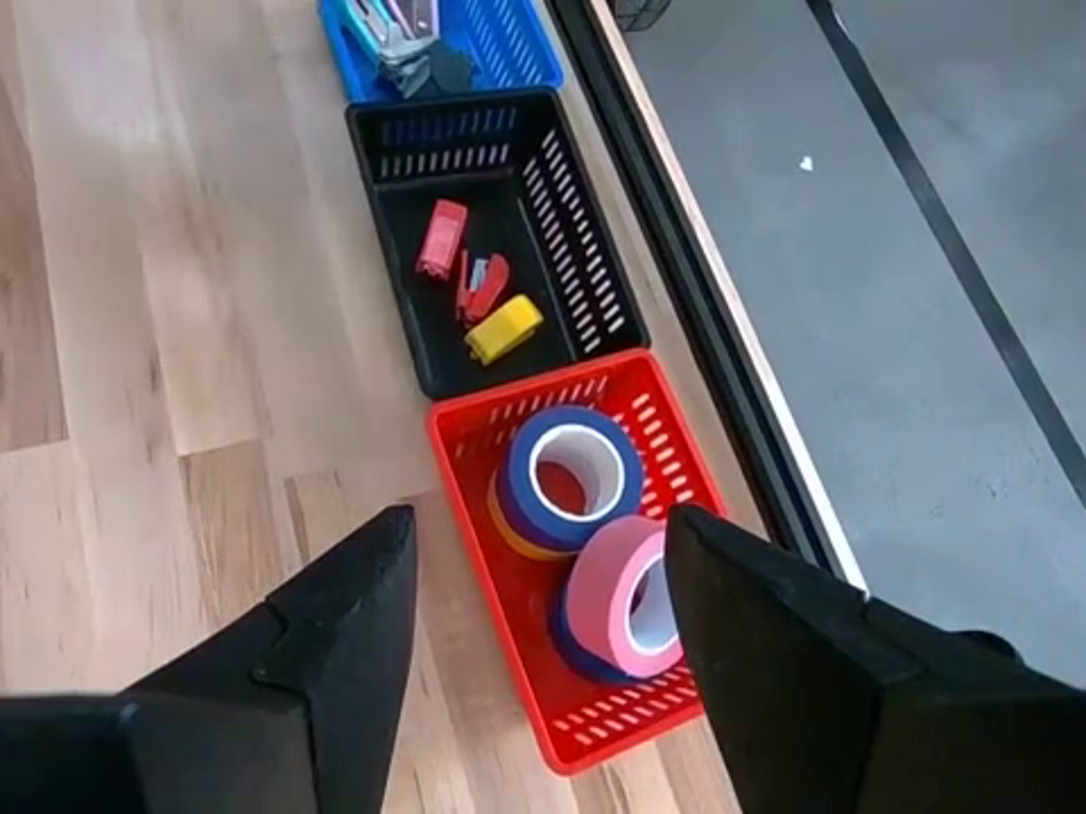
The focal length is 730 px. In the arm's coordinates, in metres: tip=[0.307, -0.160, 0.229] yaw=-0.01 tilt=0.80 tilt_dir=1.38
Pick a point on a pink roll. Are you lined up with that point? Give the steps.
Pink roll: pixel (621, 629)
Where the gripper would land if lowered straight down: (406, 664)
Offset right in the picture ≈ 0.078 m
Offset up in the picture ≈ 0.009 m
Picture right, in the arm's axes = (cos(yaw), sin(yaw)) = (cos(-0.01), sin(-0.01)) = (1.000, -0.010)
Picture up, in the arm's axes = (-sin(yaw), cos(yaw)) = (0.010, 1.000)
Move = offset right × picture right + offset up × picture up = 0.078 × (1.000, -0.010) + 0.009 × (0.010, 1.000) = (0.078, 0.008) m
New position = tip + move = (0.307, -0.160) + (0.078, 0.008) = (0.385, -0.152) m
Distance to move = √(0.078² + 0.008²) = 0.078 m
Lined up (within 0.02 m)? 0.078 ≥ 0.02, so no
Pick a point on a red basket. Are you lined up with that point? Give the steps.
Red basket: pixel (596, 720)
Where the gripper would land if lowered straight down: (406, 664)
Offset right in the picture ≈ 0.079 m
Offset up in the picture ≈ -0.023 m
Picture right, in the arm's axes = (cos(yaw), sin(yaw)) = (cos(-0.01), sin(-0.01)) = (1.000, -0.010)
Picture up, in the arm's axes = (-sin(yaw), cos(yaw)) = (0.010, 1.000)
Move = offset right × picture right + offset up × picture up = 0.079 × (1.000, -0.010) + (-0.023) × (0.010, 1.000) = (0.079, -0.024) m
New position = tip + move = (0.307, -0.160) + (0.079, -0.024) = (0.386, -0.184) m
Distance to move = √(0.079² + (-0.024)²) = 0.083 m
Lined up (within 0.02 m)? 0.083 ≥ 0.02, so no
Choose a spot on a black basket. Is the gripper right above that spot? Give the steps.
Black basket: pixel (480, 150)
Where the gripper would land if lowered straight down: (406, 664)
Offset right in the picture ≈ 0.026 m
Offset up in the picture ≈ 0.268 m
Picture right, in the arm's axes = (cos(yaw), sin(yaw)) = (cos(-0.01), sin(-0.01)) = (1.000, -0.010)
Picture up, in the arm's axes = (-sin(yaw), cos(yaw)) = (0.010, 1.000)
Move = offset right × picture right + offset up × picture up = 0.026 × (1.000, -0.010) + 0.268 × (0.010, 1.000) = (0.029, 0.268) m
New position = tip + move = (0.307, -0.160) + (0.029, 0.268) = (0.336, 0.108) m
Distance to move = √(0.029² + 0.268²) = 0.270 m
Lined up (within 0.02 m)? 0.270 ≥ 0.02, so no
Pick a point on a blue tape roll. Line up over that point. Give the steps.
Blue tape roll: pixel (571, 437)
Where the gripper would land if lowered straight down: (406, 664)
Offset right in the picture ≈ 0.065 m
Offset up in the picture ≈ 0.094 m
Picture right, in the arm's axes = (cos(yaw), sin(yaw)) = (cos(-0.01), sin(-0.01)) = (1.000, -0.010)
Picture up, in the arm's axes = (-sin(yaw), cos(yaw)) = (0.010, 1.000)
Move = offset right × picture right + offset up × picture up = 0.065 × (1.000, -0.010) + 0.094 × (0.010, 1.000) = (0.066, 0.093) m
New position = tip + move = (0.307, -0.160) + (0.066, 0.093) = (0.373, -0.067) m
Distance to move = √(0.066² + 0.093²) = 0.114 m
Lined up to begin with (within 0.02 m)? 0.114 ≥ 0.02, so no
